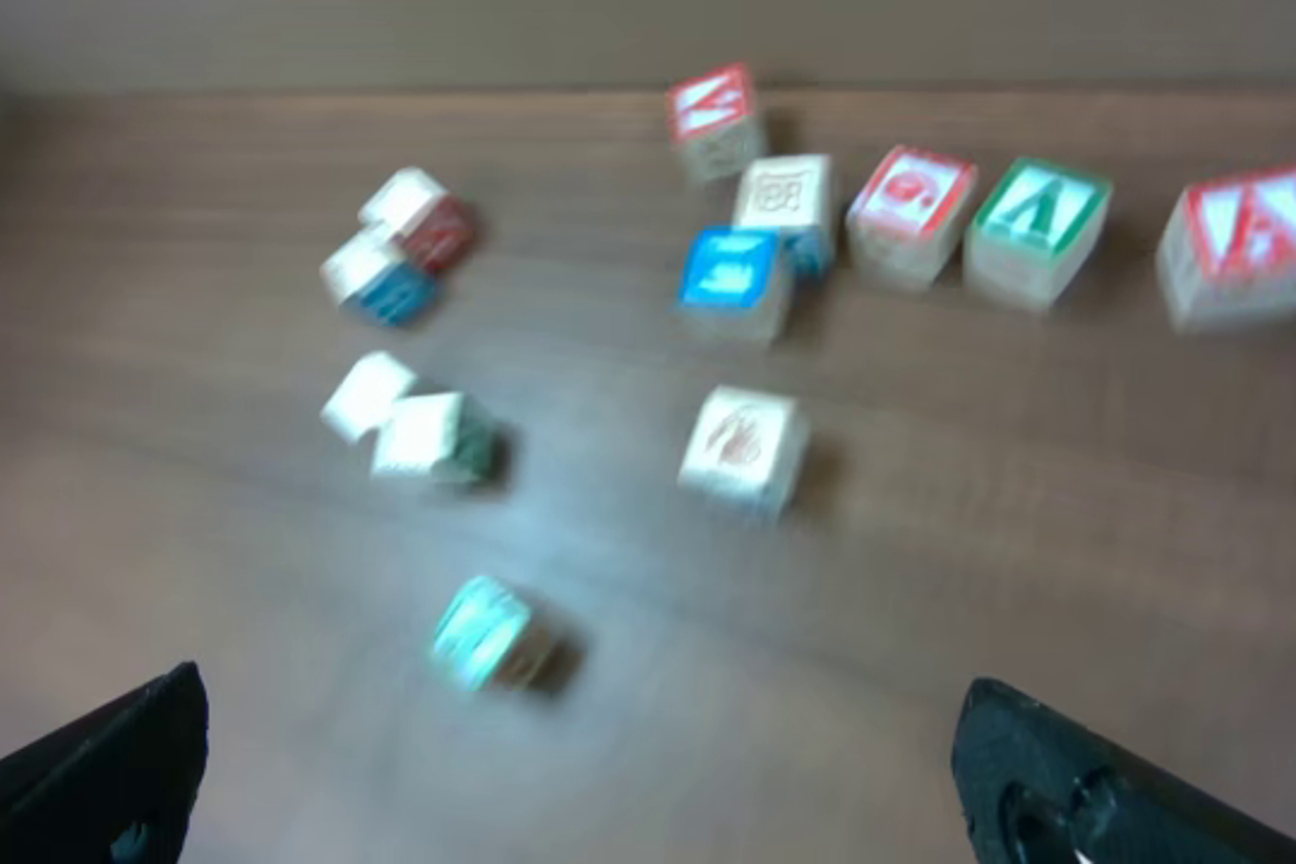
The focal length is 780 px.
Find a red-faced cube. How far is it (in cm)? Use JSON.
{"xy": [414, 212], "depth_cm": 36.7}
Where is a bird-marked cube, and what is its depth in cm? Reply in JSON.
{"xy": [1251, 236], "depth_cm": 22.1}
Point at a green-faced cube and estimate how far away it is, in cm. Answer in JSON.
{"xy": [495, 639], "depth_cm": 27.4}
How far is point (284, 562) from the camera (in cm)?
36.4
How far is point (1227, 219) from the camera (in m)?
0.225
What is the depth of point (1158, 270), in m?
0.257
